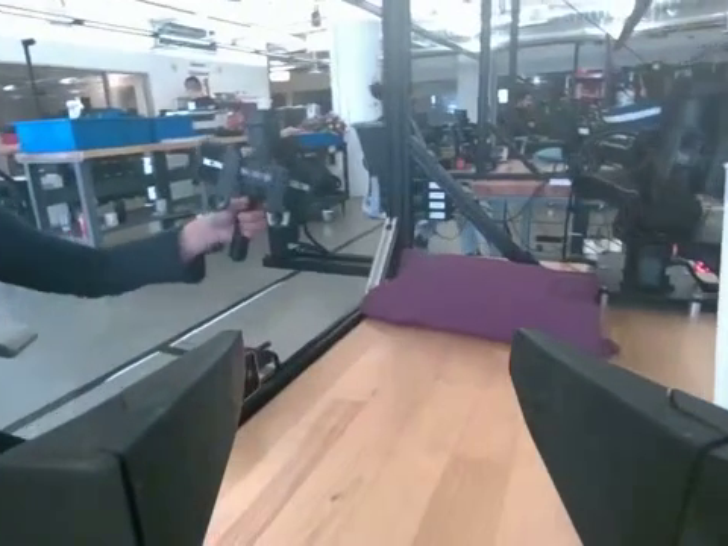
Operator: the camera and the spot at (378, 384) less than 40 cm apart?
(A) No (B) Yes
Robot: A
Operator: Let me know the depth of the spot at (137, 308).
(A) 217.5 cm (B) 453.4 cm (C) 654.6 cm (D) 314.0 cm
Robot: D
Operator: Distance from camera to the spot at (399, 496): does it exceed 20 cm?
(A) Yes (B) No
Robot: A
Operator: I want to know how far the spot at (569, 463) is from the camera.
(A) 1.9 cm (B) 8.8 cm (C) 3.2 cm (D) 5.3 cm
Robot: B
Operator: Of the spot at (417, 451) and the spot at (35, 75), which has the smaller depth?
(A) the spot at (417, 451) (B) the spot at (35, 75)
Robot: A
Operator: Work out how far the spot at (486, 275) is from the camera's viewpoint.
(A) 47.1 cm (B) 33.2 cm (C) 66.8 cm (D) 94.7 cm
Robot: C
